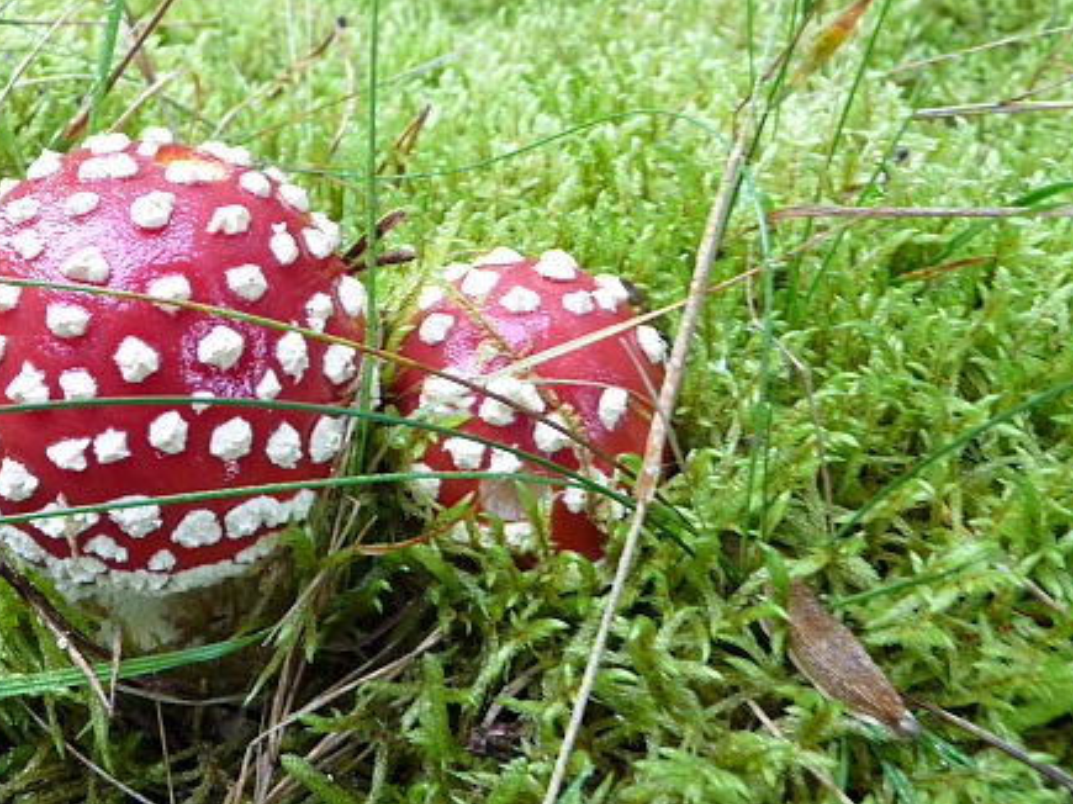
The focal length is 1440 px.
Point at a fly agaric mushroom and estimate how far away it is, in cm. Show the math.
Position in the image: (144, 353)
Edge pixels: (144, 644), (149, 131)
Size in the image = √((149 - 144)² + (644 - 131)²) = 513 px
Physical size ≈ 8.4 cm
Distance = focal length · physical size / size in the image = 1440 · 8.4 / 513 = 23.6 cm
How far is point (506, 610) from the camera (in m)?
0.253
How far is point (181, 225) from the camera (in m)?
0.237
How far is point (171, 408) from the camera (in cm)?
22.9
